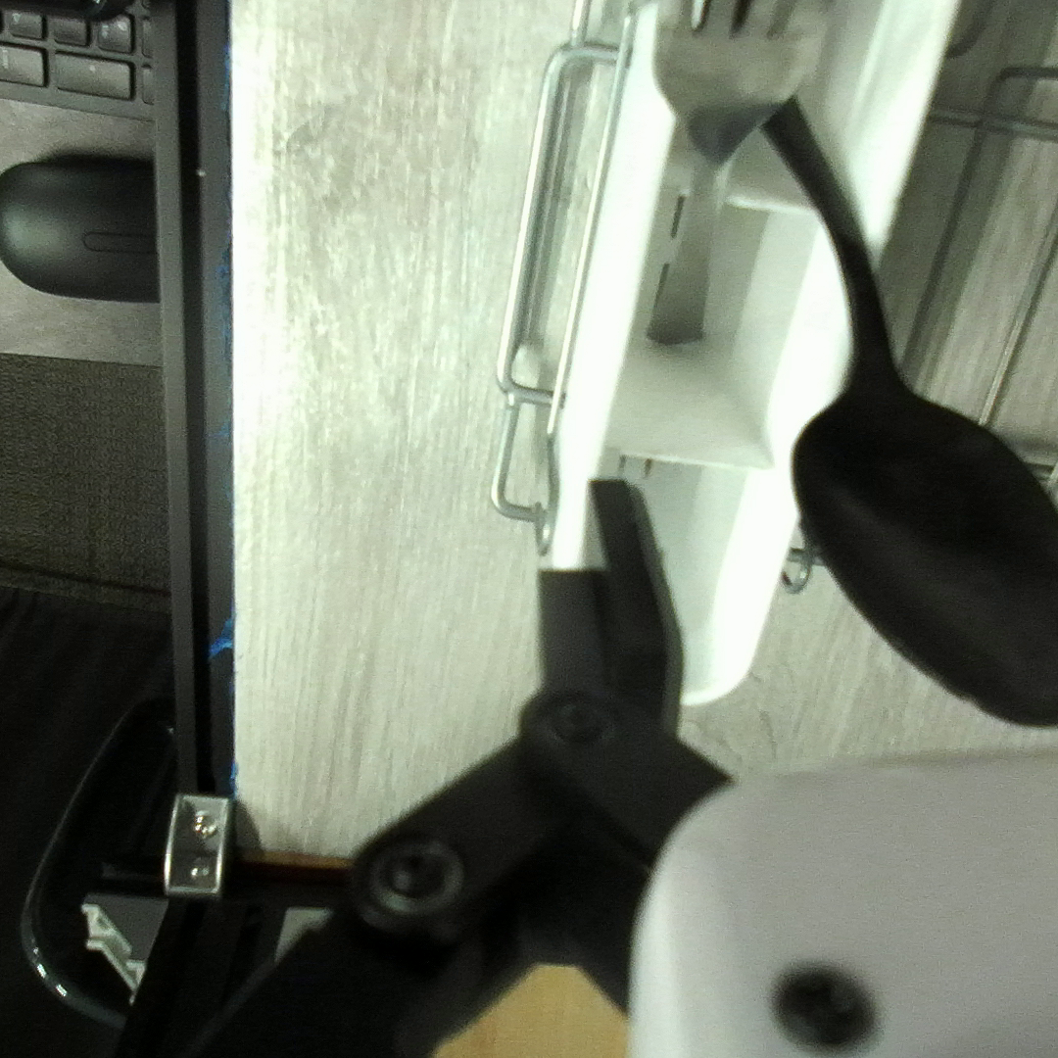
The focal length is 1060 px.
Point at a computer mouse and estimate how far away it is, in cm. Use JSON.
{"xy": [73, 228], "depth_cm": 48.5}
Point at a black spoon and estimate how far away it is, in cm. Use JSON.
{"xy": [943, 549], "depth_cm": 15.2}
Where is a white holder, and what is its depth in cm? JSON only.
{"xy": [692, 411], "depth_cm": 23.4}
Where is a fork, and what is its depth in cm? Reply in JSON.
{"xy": [728, 80], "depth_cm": 17.0}
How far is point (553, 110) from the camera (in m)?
0.272
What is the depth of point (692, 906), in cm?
7.6
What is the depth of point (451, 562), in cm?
32.9
